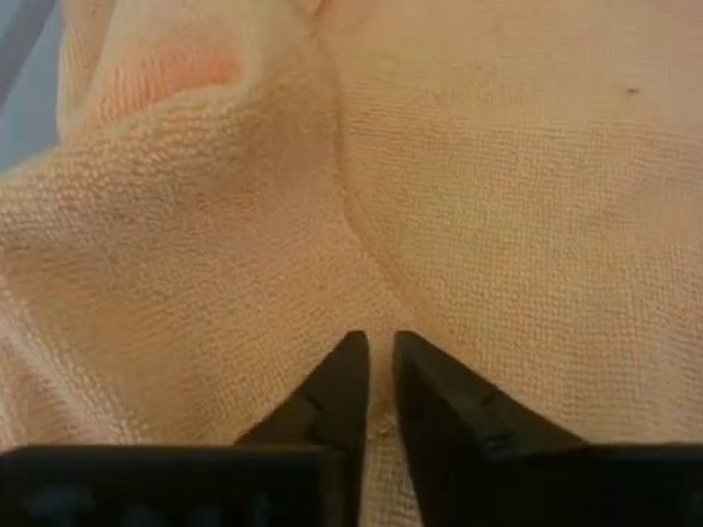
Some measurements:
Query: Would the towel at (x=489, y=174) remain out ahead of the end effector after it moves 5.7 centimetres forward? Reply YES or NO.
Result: NO.
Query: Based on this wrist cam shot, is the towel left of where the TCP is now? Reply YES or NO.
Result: NO.
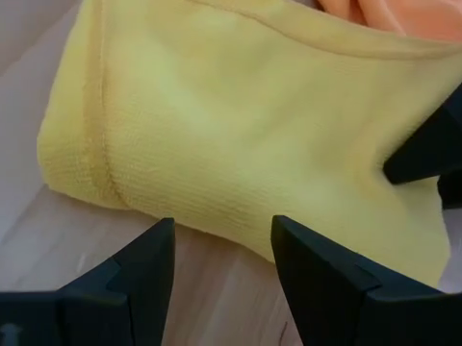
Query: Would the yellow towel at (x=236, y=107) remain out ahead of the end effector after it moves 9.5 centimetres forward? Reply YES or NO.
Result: NO.
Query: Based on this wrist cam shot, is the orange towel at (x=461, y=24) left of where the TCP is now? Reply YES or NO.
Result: NO.
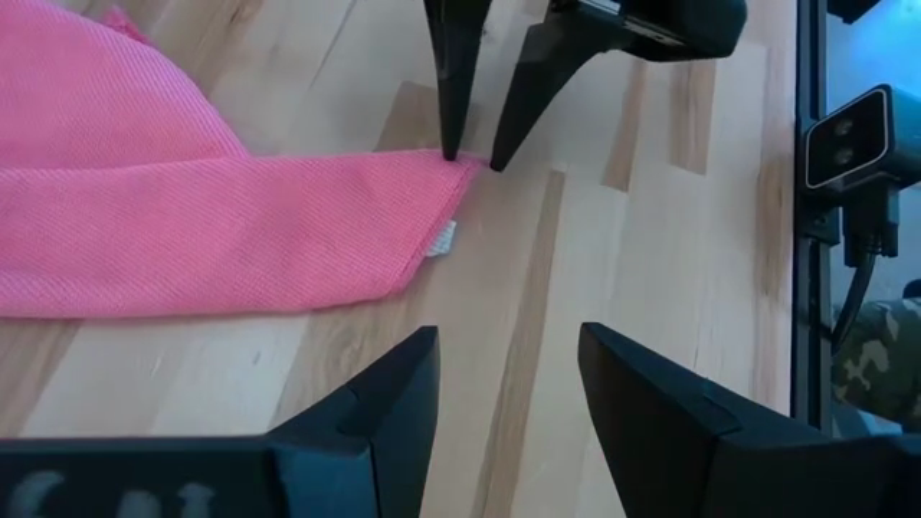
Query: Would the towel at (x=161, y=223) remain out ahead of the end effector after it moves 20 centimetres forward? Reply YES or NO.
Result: NO.
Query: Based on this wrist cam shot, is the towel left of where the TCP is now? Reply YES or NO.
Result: YES.
